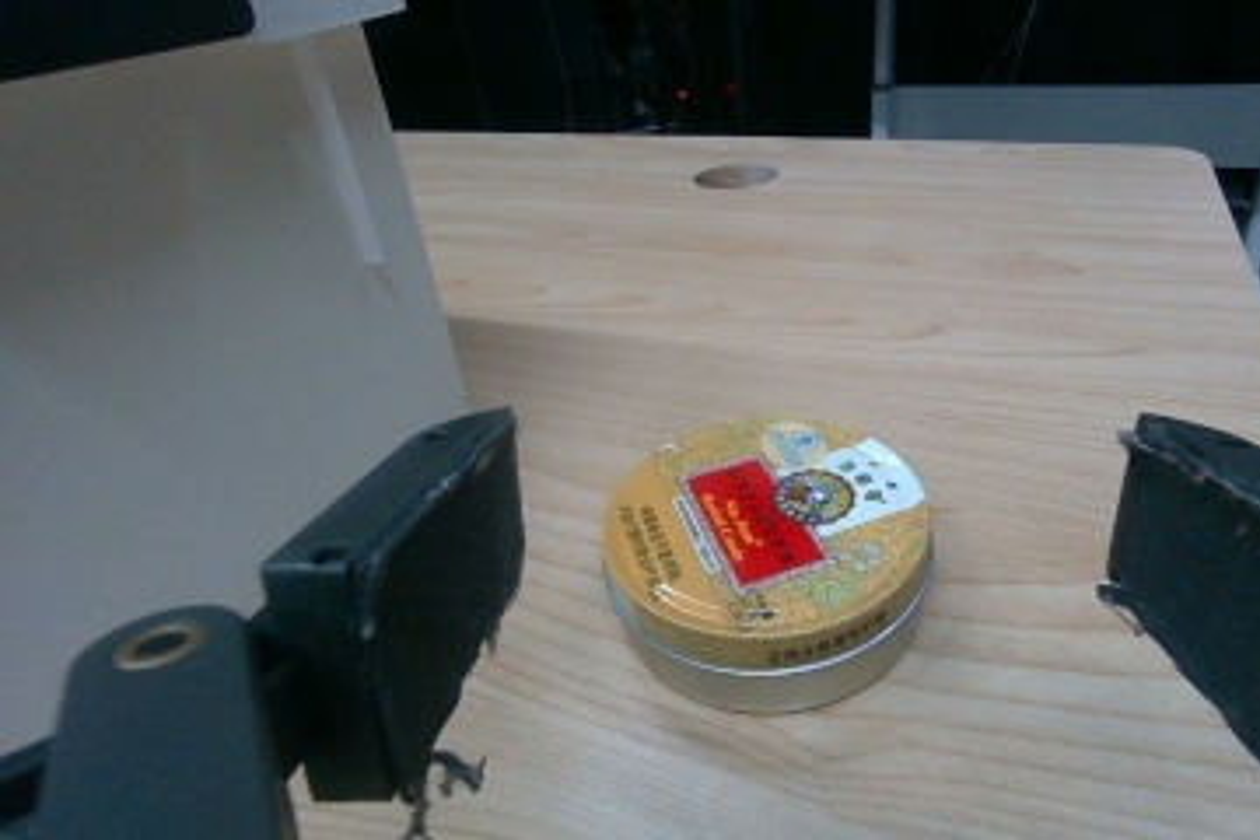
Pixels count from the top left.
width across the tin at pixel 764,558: 7 centimeters
